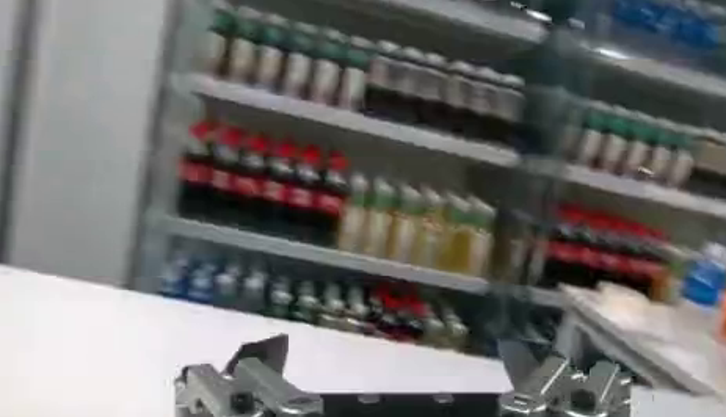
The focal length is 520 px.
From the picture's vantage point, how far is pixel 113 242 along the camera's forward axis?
1871 mm

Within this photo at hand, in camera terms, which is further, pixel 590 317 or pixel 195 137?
pixel 195 137

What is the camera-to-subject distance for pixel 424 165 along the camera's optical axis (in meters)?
1.694

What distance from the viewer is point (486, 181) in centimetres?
163.0

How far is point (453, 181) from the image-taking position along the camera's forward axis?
67.55 inches

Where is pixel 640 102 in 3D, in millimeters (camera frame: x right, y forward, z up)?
(889, 1650, 339)

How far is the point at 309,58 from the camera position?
4.423 feet

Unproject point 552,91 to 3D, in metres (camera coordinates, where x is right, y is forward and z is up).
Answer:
(0.481, 1.310, 0.295)

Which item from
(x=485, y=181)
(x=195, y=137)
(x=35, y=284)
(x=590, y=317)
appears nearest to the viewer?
(x=35, y=284)

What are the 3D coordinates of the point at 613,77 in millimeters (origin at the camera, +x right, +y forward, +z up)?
(744, 1529, 388)

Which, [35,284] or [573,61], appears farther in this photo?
[573,61]

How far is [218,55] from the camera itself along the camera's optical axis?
4.313ft

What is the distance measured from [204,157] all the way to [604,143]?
1.103m

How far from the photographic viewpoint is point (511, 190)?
1.407 m

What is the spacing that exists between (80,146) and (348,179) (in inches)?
41.64

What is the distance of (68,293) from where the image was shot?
59.8cm

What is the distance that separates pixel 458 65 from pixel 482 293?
637 millimetres

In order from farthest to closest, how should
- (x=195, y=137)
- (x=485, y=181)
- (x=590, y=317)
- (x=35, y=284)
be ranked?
(x=485, y=181)
(x=195, y=137)
(x=590, y=317)
(x=35, y=284)

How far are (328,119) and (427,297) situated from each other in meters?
0.625

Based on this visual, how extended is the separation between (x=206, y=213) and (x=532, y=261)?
85.9 centimetres

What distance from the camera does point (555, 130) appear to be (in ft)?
4.162

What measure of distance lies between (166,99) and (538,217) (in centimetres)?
94.2

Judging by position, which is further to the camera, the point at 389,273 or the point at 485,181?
the point at 485,181
